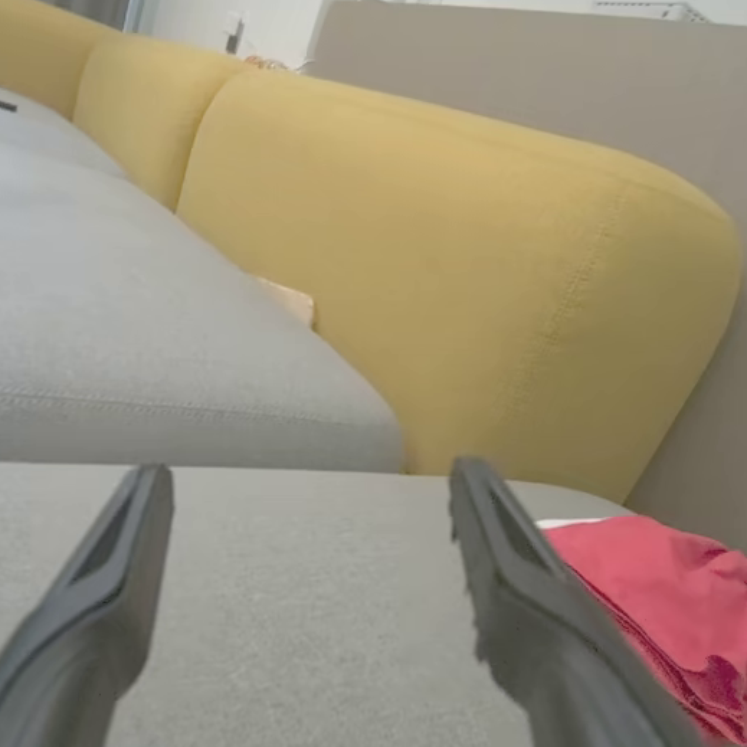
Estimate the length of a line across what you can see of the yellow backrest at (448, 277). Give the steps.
Physical span ≈ 42.4 cm
Edge pixels: (407, 447), (488, 119)
Span in pixels = √((488 − 407)² + (447 − 119)²) = 338 px
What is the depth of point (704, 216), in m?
0.748
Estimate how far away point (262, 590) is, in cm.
33.6
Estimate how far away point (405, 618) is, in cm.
35.1
